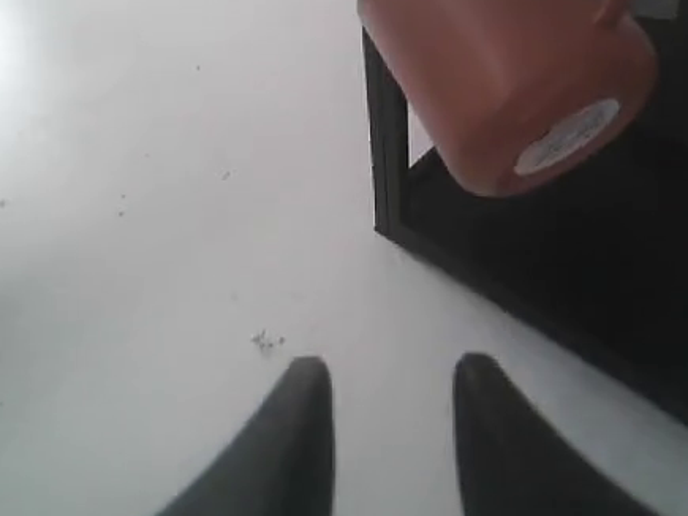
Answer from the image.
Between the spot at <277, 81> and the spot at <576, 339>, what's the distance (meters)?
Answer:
0.321m
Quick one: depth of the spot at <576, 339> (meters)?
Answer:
0.467m
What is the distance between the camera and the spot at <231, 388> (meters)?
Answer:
0.462m
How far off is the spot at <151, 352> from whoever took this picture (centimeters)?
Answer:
47.9cm
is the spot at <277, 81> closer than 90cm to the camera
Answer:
yes
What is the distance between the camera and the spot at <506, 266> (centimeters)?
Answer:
50.0cm
